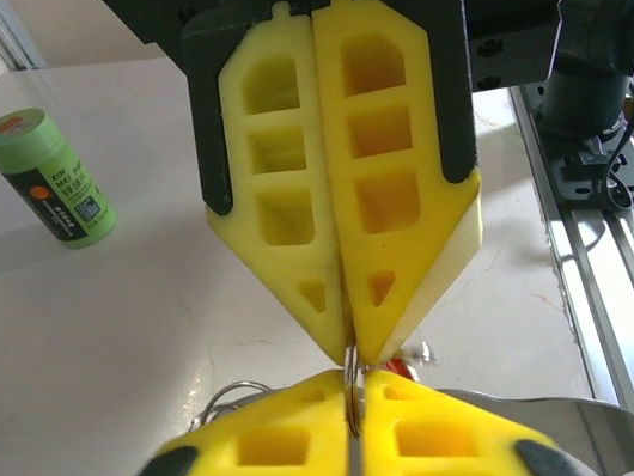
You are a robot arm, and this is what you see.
Find the true width of the green cylinder.
A: 17.1 in
B: 1.9 in
C: 4.0 in
D: 8.3 in
Answer:
B: 1.9 in
